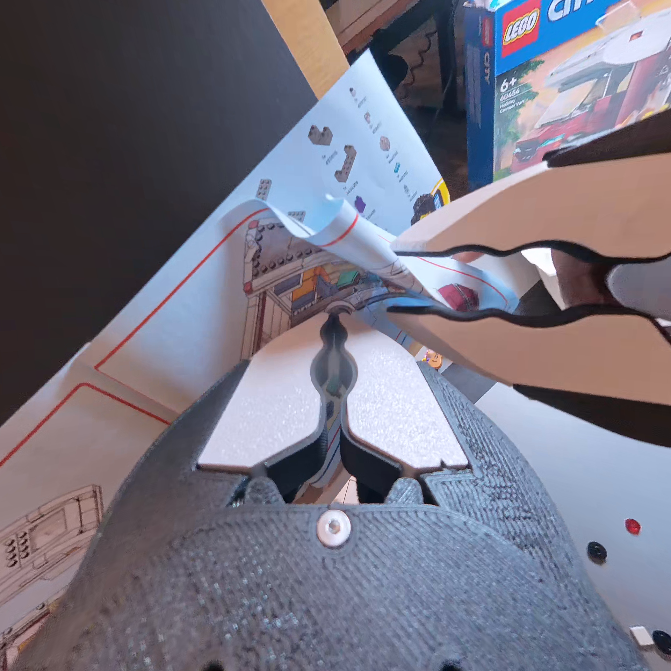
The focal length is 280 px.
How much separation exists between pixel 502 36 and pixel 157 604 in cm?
41.7

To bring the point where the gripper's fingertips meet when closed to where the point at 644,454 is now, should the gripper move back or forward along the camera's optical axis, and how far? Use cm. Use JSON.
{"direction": "forward", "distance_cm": 8.6}

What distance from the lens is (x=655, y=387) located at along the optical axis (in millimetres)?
84

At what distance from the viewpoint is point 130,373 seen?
0.327 feet

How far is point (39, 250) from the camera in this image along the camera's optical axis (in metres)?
0.087

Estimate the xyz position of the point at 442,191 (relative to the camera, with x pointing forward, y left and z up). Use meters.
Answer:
(0.172, -0.066, 0.088)

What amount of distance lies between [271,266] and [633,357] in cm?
12.7

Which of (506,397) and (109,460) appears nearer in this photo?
(109,460)

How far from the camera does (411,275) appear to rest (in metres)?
0.113

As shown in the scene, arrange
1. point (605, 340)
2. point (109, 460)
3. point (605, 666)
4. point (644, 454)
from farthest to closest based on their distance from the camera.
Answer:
1. point (644, 454)
2. point (109, 460)
3. point (605, 340)
4. point (605, 666)

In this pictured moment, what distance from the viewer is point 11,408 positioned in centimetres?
9.2

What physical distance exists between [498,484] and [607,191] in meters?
0.086

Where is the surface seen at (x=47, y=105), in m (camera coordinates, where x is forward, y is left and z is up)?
(0.081, 0.083, 0.066)

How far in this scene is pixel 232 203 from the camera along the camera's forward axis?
109 mm

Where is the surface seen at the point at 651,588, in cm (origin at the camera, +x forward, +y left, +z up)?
(19.6, -22.1, -17.6)

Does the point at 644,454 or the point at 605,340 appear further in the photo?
the point at 644,454

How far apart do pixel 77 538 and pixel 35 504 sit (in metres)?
0.022

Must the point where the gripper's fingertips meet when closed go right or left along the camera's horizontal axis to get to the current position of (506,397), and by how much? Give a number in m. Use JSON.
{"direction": "right", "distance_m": 0.177}

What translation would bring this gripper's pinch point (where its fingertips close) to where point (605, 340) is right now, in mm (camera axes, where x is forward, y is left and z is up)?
(-58, -83, -11)

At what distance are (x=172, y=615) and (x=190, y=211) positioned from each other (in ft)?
0.368

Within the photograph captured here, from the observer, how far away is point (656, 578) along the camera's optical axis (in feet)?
0.649

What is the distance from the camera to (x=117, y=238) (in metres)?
0.096

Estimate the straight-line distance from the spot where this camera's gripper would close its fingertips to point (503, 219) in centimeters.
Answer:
8.1

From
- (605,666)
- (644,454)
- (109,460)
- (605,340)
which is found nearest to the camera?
(605,666)

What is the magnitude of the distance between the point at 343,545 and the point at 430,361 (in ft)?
0.985

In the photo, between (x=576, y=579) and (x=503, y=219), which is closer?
(x=576, y=579)

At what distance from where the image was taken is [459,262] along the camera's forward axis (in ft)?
0.464
